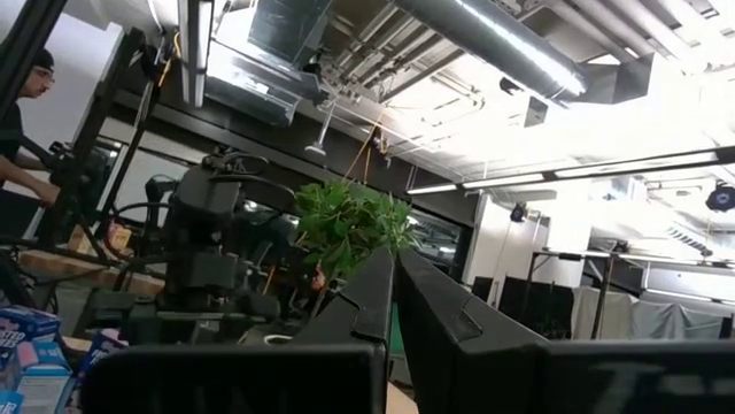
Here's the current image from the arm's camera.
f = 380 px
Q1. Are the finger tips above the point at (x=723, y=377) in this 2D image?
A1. Yes.

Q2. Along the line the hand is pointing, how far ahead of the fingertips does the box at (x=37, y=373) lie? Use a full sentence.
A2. The forward offset of the box at (x=37, y=373) from the gripper's fingertips along the gripper's axis is 0.188 meters.

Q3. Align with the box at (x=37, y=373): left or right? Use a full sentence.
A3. Compared with the jaws, the box at (x=37, y=373) is off to the left.

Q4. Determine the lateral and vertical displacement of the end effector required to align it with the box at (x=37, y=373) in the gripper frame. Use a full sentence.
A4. To line the gripper up with the box at (x=37, y=373) in its own frame, it should move 0.334 meters to the left and 0.227 meters down.

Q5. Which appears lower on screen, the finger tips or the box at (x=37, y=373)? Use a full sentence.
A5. In the image, the box at (x=37, y=373) appears lower than the finger tips.

